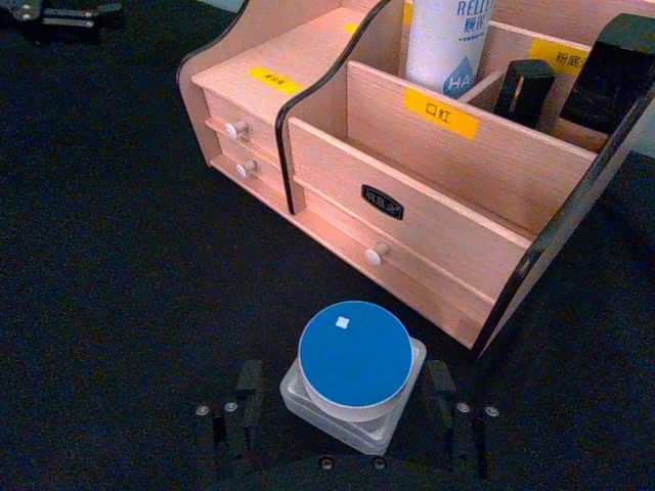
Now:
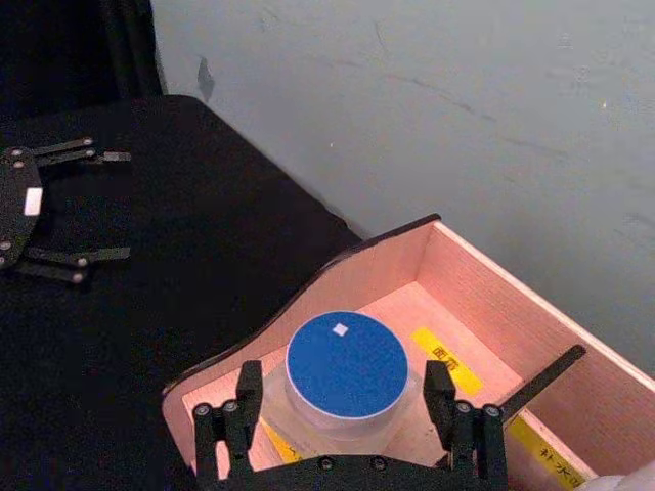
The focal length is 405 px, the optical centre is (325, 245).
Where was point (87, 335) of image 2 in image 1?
[103, 126]
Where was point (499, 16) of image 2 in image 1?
out of view
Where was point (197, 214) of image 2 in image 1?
[160, 48]
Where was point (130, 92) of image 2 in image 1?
out of view
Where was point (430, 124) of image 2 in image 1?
out of view
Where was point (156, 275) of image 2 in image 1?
[142, 87]
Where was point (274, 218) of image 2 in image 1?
hidden
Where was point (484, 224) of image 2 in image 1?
out of view
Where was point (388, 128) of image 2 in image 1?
out of view
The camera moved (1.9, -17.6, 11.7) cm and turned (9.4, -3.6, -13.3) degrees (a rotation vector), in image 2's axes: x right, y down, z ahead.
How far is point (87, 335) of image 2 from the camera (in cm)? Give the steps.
Same point in image 1: (103, 126)
Lens distortion: small
Without the rotation = (103, 126) rotated by (-9.4, 3.6, 13.3) degrees = (166, 156)
Parallax in y = 156 - 335 = -179 px
Pixels from centre = 156 - 245 = -89 px
Depth = (focal length · move down - pixels from centre · move ahead) / parallax = (405 · (-17.6) - (-89) · 11.7) / (-179) = (-7128 - (-1041.3)) / (-179) = -6086.7 / (-179) = 34.0 cm
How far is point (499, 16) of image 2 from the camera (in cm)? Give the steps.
Same point in image 1: out of view, so can't triangulate
Estimated depth ≈ 25.3 cm
